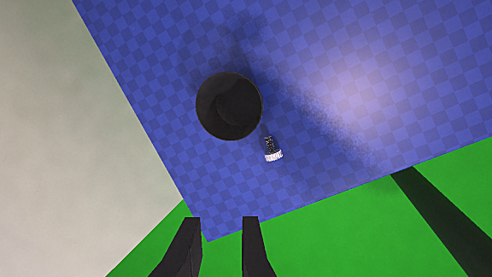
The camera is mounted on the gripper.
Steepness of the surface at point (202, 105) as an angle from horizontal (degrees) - 82 degrees
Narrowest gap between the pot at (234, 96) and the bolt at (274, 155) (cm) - 2.7 cm
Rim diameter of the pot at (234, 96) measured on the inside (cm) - 9.9 cm
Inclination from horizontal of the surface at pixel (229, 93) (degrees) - 0 degrees
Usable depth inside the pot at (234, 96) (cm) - 5.9 cm
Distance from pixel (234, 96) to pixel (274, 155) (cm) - 11.7 cm
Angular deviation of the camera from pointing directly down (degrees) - 19 degrees
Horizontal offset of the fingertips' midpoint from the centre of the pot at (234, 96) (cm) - 8.7 cm
